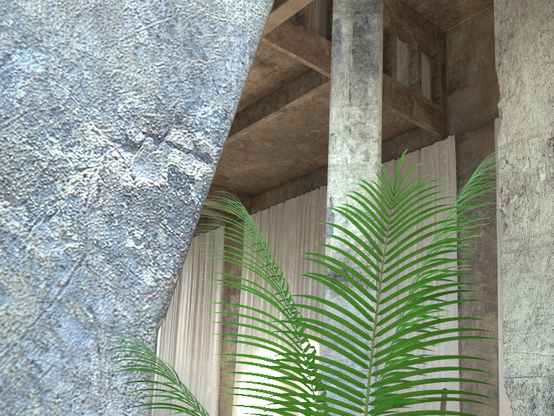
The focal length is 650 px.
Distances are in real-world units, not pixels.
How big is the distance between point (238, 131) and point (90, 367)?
1476cm

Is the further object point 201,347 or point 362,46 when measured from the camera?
point 201,347

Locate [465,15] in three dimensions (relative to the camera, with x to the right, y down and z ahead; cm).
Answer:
(433, -436, 1612)

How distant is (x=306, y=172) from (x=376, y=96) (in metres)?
14.8

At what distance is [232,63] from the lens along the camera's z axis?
5.46ft

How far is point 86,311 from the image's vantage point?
1.24m

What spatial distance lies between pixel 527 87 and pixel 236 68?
9.79 feet

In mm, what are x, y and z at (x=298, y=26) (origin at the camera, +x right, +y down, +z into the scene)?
(386, -3409, 13073)

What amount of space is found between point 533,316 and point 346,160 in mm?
1447

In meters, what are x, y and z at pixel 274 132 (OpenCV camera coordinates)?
(-0.09, -1.87, 16.94)

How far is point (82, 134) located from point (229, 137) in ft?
48.6

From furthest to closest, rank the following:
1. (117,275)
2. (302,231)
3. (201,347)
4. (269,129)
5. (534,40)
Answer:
(201,347) > (302,231) > (269,129) > (534,40) > (117,275)

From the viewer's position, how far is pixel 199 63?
1.59 meters

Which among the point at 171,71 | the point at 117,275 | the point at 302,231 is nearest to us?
the point at 117,275

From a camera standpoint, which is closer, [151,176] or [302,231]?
[151,176]

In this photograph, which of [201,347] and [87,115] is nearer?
[87,115]

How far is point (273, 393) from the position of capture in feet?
2.40

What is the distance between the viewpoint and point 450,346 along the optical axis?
13.7 metres

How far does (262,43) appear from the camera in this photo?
44.3 ft

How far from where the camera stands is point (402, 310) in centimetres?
64

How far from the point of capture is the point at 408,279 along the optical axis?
15046 mm

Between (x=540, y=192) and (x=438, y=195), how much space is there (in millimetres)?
11454

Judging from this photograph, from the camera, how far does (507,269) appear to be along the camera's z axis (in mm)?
3879
